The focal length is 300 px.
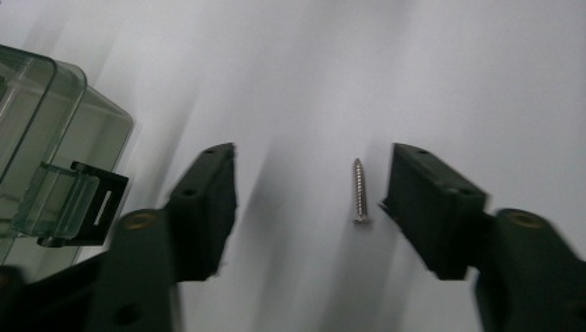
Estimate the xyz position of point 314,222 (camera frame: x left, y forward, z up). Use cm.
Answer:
(-0.8, 11.3, -2.1)

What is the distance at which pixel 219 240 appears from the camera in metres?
0.075

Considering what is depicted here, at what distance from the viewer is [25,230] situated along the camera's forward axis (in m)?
0.084

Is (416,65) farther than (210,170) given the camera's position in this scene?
Yes

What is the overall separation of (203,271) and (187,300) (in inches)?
2.02

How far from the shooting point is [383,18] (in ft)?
0.428

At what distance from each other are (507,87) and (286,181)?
0.097 m

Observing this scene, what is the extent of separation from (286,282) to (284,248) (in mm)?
12

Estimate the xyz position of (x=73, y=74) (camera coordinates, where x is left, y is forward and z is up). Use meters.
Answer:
(0.067, 0.090, 0.028)

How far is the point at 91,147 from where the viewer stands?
0.104 m

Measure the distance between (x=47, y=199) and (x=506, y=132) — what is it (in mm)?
160

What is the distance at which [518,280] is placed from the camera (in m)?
0.054

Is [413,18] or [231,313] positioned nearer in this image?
[231,313]

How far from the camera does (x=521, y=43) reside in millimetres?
124

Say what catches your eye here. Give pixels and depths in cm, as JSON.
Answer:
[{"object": "small screw", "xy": [358, 191], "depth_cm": 11.4}]

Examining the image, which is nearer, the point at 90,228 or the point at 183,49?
the point at 90,228

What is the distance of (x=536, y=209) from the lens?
11.0 centimetres

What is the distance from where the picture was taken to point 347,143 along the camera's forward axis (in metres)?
0.119
